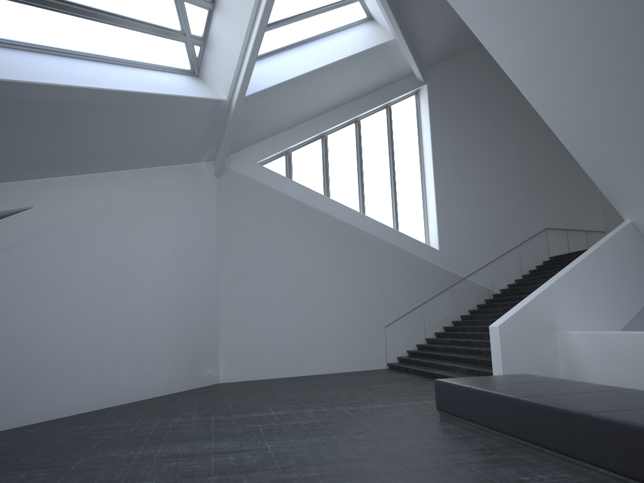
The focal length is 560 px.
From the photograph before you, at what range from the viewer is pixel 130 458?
6382mm

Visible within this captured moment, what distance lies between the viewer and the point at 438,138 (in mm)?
19340

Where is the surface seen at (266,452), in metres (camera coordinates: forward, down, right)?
(6.42, 2.43, -0.63)

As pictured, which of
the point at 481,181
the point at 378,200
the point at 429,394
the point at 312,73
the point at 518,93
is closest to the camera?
the point at 429,394

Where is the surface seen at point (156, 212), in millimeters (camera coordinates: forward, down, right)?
(12787, -670, -3785)

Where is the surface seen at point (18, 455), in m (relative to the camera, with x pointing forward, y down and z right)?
(6.80, 2.61, -3.70)

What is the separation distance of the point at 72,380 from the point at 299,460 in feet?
19.3

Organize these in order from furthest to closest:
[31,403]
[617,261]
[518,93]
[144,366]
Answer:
[518,93], [617,261], [144,366], [31,403]

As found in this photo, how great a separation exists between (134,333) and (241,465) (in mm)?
6614

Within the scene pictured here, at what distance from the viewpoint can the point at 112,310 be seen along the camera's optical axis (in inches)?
439

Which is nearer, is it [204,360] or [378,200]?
[204,360]

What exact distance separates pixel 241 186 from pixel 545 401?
11.5m

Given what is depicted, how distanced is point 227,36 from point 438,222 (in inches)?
373

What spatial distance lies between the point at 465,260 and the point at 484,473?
14.4 meters

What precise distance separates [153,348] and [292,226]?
5647mm

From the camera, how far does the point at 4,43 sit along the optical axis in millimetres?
8842

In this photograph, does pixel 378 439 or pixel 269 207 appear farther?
pixel 269 207

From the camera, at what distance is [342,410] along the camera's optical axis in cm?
927

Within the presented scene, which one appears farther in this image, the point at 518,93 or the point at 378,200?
the point at 518,93

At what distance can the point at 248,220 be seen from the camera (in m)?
15.7

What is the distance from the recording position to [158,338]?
40.7ft

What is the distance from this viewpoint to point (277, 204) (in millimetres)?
16163

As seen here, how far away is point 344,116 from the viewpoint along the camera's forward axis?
58.0ft
